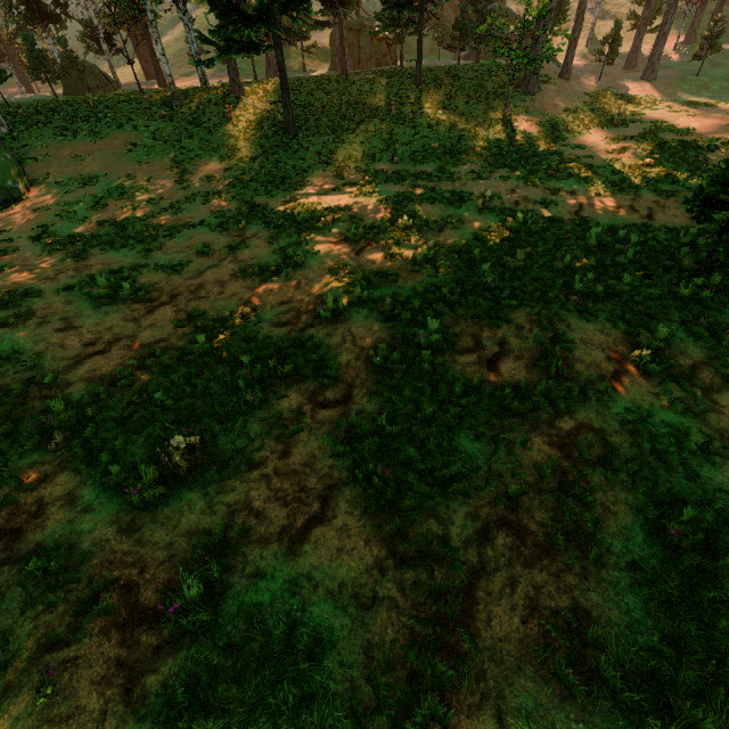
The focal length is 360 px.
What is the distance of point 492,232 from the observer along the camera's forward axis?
11570 mm

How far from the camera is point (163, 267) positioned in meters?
11.2

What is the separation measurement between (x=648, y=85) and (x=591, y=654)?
40.7 metres

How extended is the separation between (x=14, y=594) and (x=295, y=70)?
2009 inches

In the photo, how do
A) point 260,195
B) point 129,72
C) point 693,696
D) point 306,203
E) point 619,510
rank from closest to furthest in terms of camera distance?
1. point 693,696
2. point 619,510
3. point 306,203
4. point 260,195
5. point 129,72

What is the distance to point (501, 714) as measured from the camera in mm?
3363

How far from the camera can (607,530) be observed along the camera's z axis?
15.1ft

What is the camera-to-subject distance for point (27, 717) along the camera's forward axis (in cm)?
351

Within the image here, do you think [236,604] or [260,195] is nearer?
[236,604]

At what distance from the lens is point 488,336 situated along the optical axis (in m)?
7.77

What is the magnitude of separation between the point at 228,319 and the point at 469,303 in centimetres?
590

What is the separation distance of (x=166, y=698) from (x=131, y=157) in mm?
22768

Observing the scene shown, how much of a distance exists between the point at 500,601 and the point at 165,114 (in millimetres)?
26860

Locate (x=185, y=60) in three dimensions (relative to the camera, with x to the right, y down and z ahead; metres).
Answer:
(-23.09, -39.06, 46.91)

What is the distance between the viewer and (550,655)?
3672 mm

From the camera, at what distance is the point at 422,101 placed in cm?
2344

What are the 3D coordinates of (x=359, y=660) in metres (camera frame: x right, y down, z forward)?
(-0.05, 3.04, 3.75)

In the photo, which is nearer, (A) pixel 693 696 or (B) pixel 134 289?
(A) pixel 693 696

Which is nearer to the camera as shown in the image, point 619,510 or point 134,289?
point 619,510

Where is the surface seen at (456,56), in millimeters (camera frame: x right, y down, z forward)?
(9614, -32307, 38219)

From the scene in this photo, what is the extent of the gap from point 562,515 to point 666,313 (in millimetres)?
5957

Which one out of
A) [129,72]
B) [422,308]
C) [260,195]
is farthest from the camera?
[129,72]

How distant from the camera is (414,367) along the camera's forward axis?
708cm
